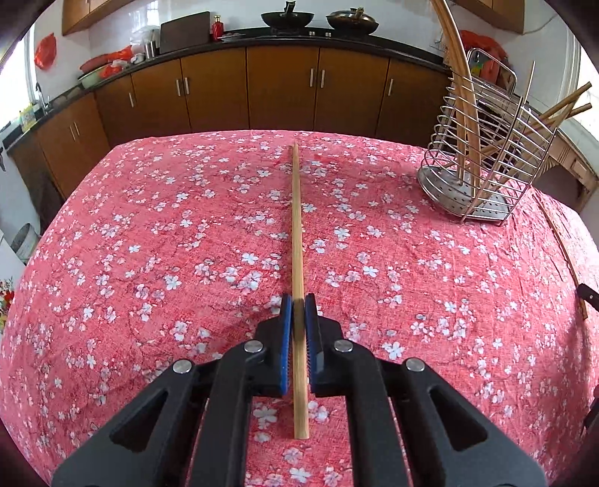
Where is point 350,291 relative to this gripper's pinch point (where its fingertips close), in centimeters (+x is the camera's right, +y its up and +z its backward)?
(3.1, 0.6, -0.3)

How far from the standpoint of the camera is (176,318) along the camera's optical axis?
0.116 meters

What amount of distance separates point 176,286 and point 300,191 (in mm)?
121

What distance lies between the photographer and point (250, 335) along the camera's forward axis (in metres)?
0.114

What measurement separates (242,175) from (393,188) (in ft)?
0.467

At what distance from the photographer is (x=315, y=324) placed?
8.9 cm

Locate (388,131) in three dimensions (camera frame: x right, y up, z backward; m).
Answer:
(0.525, 0.662, -1.178)

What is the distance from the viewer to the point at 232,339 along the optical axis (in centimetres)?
11.2

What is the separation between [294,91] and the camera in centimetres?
102.0

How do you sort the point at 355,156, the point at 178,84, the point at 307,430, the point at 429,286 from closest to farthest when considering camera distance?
the point at 307,430
the point at 429,286
the point at 355,156
the point at 178,84

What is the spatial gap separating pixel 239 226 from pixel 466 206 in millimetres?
208

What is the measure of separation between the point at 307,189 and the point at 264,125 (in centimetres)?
119.1

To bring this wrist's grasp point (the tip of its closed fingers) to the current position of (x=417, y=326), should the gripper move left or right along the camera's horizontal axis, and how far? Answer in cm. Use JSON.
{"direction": "right", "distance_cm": 7.1}

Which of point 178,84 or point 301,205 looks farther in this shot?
point 178,84

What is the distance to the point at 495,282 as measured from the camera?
13.9cm

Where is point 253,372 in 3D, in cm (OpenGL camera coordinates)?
(-1.4, -4.1, -6.4)

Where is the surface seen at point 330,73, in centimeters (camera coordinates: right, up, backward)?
(15.8, 86.4, -93.6)

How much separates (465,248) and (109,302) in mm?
277

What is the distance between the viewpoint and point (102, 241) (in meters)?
0.146

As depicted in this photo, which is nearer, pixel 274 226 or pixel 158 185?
pixel 274 226

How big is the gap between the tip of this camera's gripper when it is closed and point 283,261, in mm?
30

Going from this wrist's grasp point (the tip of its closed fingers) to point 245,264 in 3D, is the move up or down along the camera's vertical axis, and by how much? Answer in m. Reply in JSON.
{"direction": "up", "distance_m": 0.022}

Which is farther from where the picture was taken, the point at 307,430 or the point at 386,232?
the point at 386,232

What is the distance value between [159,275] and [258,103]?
1228mm

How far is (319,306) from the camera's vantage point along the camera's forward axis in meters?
0.126

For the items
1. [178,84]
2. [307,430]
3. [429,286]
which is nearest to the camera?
[307,430]

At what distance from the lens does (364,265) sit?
146mm
